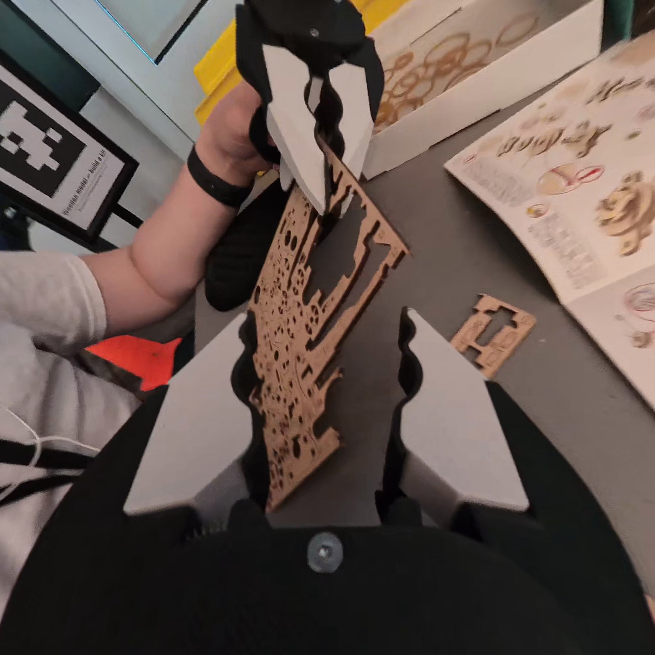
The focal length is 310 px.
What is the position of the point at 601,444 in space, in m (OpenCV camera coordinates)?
(0.111, 0.047, 0.123)

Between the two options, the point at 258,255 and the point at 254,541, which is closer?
the point at 254,541

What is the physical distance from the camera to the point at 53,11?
6.023 ft

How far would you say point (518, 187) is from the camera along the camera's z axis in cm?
17.8

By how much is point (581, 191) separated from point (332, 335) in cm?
14.2

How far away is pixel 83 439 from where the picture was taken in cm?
28.3

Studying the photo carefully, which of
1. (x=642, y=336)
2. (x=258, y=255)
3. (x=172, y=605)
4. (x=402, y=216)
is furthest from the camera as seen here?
(x=258, y=255)

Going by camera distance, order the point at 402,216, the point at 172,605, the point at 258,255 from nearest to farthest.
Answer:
1. the point at 172,605
2. the point at 402,216
3. the point at 258,255

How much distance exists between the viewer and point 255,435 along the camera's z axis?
2.92 inches

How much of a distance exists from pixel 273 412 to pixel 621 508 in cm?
17.7

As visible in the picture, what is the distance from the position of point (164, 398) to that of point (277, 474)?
0.13 m

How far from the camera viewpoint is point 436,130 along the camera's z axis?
247mm

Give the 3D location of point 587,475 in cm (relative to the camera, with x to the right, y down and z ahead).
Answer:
(10.4, 5.9, 12.1)

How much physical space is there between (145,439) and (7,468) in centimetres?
27.8

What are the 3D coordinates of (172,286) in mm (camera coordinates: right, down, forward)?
(-194, -51, 388)

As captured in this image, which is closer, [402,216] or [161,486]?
[161,486]

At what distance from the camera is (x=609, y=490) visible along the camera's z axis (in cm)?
11.6

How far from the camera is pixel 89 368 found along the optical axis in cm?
175.3

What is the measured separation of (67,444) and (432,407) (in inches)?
13.02

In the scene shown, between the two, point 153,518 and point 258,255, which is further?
point 258,255

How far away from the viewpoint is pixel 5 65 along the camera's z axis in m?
0.59

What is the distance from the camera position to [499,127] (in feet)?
0.74

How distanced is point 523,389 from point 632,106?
161 millimetres
